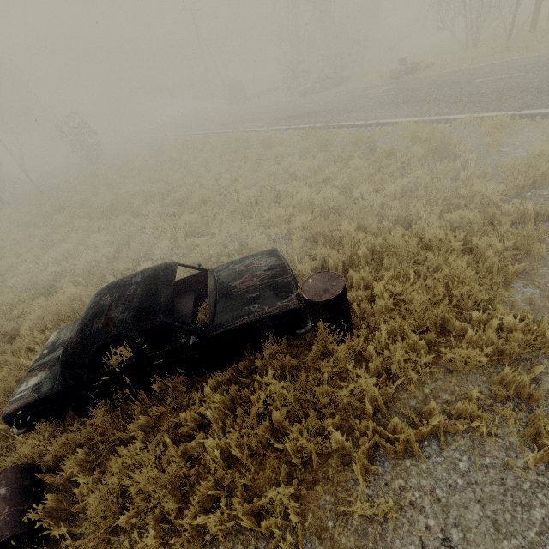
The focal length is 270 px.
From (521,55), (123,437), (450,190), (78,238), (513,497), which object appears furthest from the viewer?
(521,55)

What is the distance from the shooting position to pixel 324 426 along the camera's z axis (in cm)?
295

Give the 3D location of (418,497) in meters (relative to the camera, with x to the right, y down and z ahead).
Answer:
(1.26, 1.96, 2.41)

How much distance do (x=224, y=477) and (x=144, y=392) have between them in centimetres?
166

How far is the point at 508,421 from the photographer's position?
2.60m

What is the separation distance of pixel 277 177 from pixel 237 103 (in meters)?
32.3

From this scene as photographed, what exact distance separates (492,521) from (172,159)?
686 inches

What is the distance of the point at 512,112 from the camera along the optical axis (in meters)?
7.43

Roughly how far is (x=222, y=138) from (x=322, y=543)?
18301 millimetres

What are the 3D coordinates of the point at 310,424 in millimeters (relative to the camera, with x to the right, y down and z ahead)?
(366, 1539, 2822)

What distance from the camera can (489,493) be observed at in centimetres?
230

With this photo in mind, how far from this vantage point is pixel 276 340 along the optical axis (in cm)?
369

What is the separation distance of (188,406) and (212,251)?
345cm

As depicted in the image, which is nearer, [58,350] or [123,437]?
[123,437]

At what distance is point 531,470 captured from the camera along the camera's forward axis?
233 centimetres

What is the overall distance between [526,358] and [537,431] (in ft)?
2.96

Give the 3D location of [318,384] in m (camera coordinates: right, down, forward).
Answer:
(0.56, 1.40, 3.48)

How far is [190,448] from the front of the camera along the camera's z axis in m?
3.20

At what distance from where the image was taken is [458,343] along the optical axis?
325cm

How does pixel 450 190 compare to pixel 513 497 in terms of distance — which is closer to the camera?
pixel 513 497

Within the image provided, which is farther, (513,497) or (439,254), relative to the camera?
(439,254)

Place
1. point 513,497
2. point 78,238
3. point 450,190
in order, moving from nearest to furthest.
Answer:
point 513,497 → point 450,190 → point 78,238
